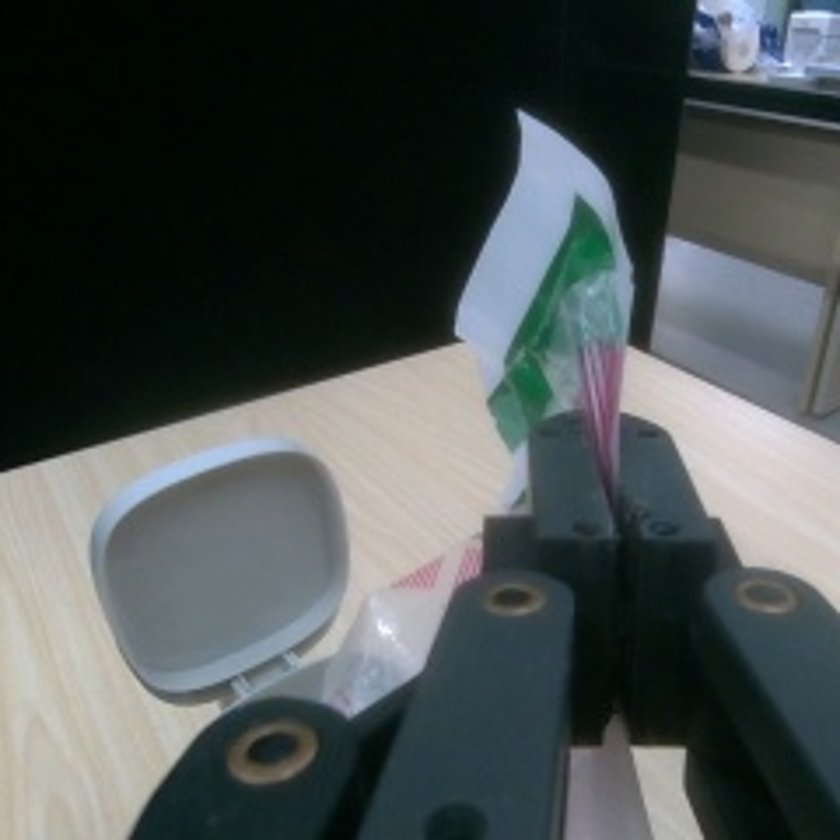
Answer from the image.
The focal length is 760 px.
> gripper aperture needed for the lid at pixel <218, 533> in mm?
73
> What's the depth of the lid at pixel <218, 533> in this frame in mm?
227
